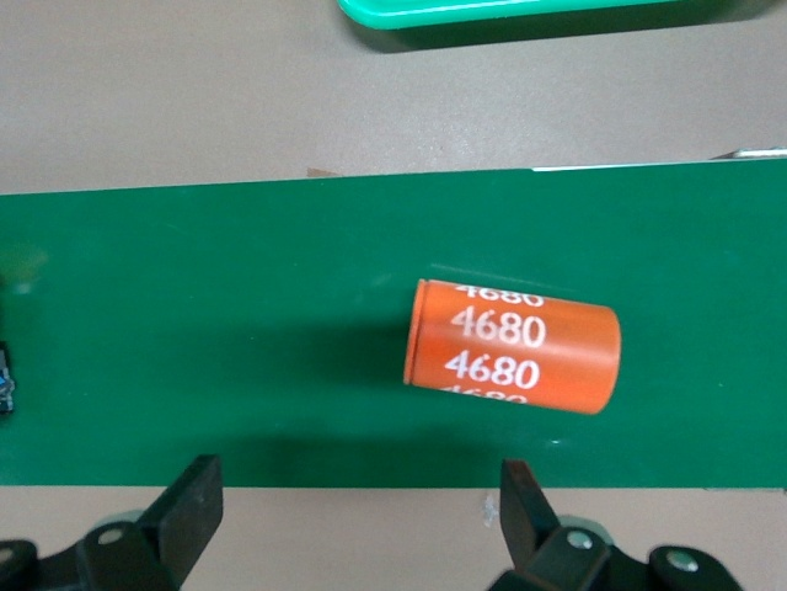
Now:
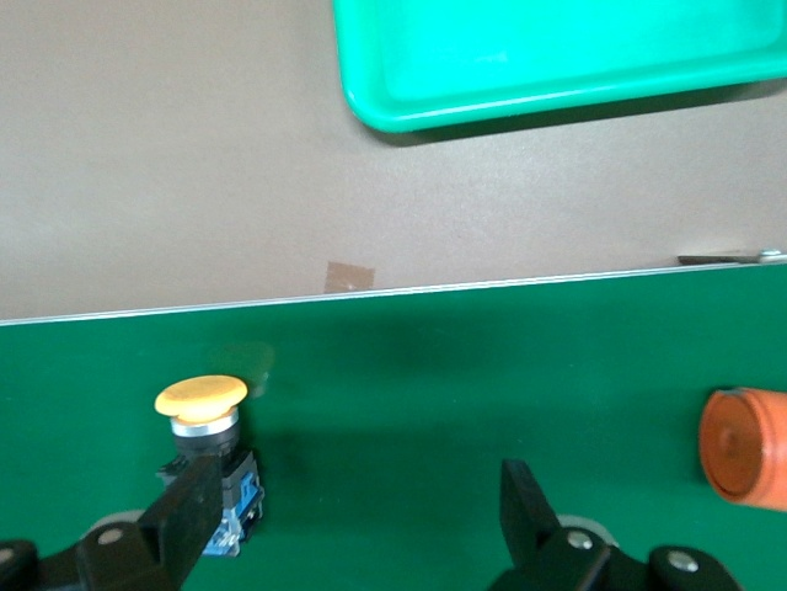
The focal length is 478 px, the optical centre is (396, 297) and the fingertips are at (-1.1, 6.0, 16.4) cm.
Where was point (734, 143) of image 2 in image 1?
[715, 64]
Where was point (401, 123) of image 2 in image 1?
[389, 20]
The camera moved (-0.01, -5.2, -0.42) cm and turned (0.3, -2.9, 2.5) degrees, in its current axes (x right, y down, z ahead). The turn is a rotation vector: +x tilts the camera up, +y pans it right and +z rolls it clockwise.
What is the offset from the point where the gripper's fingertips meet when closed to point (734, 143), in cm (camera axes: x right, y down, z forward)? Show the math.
Same point in image 1: (715, 64)
Lens distortion: small
Corrected for the turn = (715, 64) rotated by (-0.3, 2.9, -2.5) degrees = (739, 44)
Disparity in y = 44 - 143 = -99 px
Pixels from centre = 44 - 297 = -253 px
Depth = (focal length * move down - pixels from centre * move ahead) / disparity = (478 * (-5.2) - (-253) * (-0.42)) / (-99) = (-2485.6 - 106.26) / (-99) = -2591.86 / (-99) = 26.2 cm
Right of the camera ≈ 18.8 cm
Down from the camera ≈ -8.6 cm
Offset = (right, down, depth) - fingertips = (18.8, -8.6, 26.2) - (-1.1, 6.0, 16.4) = (19.9, -14.6, 9.8) cm
Between the fingers? no
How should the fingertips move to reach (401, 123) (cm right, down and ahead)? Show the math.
Same point in image 1: (389, 20)
Lens distortion: small
Corrected for the turn = (389, 20) rotated by (-0.3, 2.9, -2.5) degrees = (401, 23)
Disparity in y = 23 - 123 = -100 px
Pixels from centre = 23 - 297 = -274 px
Depth = (focal length * move down - pixels from centre * move ahead) / disparity = (478 * (-5.2) - (-274) * (-0.42)) / (-100) = (-2485.6 - 115.08) / (-100) = -2600.68 / (-100) = 26.0 cm
Right of the camera = (x - centre x) * depth / focal length = (401 - 396) * 26.0 / 478 = 0.3 cm
Down from the camera = (y - centre y) * depth / focal length = (123 - 297) * 26.0 / 478 = -9.5 cm
Offset = (right, down, depth) - fingertips = (0.3, -9.5, 26.0) - (-1.1, 6.0, 16.4) = (1.4, -15.5, 9.6) cm
Between the fingers? no
